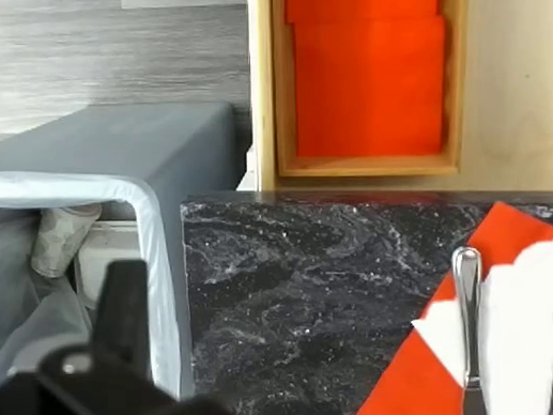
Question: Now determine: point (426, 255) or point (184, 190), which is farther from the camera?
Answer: Point (184, 190).

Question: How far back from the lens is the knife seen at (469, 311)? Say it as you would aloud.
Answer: Sixty centimetres.

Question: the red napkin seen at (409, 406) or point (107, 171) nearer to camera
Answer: The red napkin seen at (409, 406).

